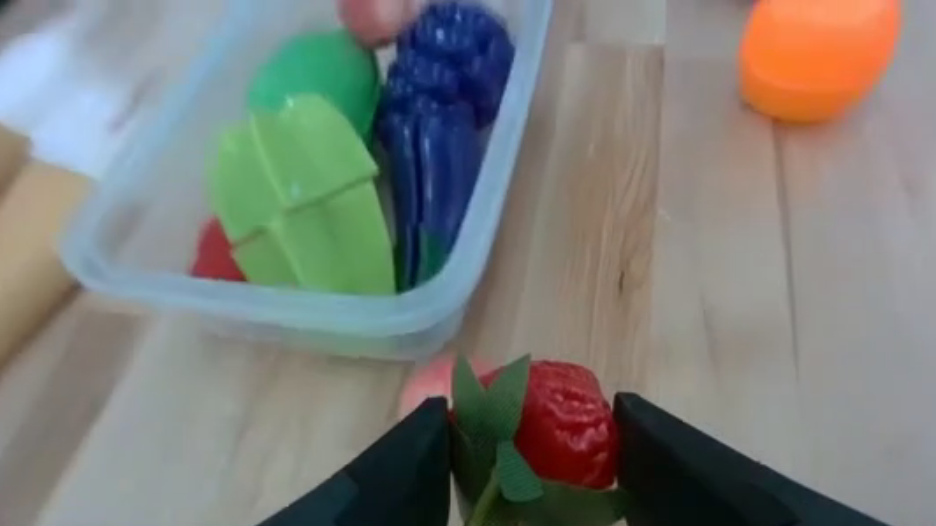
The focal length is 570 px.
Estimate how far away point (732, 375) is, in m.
0.173
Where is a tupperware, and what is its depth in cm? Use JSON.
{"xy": [138, 226], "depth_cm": 17.1}
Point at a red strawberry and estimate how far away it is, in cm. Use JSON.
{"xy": [567, 440], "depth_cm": 9.3}
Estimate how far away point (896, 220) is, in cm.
19.8
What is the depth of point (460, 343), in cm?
18.9
